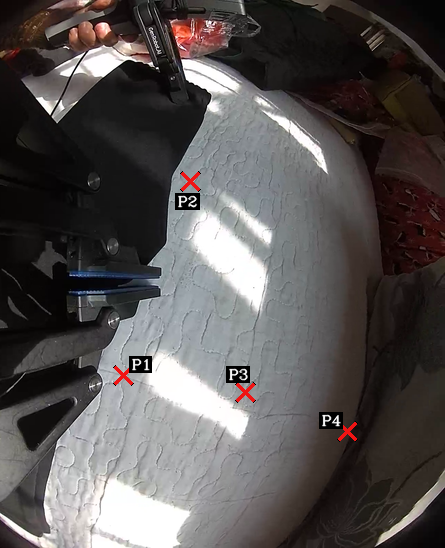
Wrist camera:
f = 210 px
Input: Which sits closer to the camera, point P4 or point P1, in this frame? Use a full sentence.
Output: Of point P4 and point P1, the camera is closer to point P1.
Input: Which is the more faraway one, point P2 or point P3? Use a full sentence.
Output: From the camera's viewpoint, the farther of point P2 and point P3 is point P2.
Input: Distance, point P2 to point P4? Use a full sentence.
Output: Going straight from point P2 to point P4 covers 39 cm.
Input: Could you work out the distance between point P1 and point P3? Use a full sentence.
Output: The estimated distance from point P3 to point P1 is 10 cm.
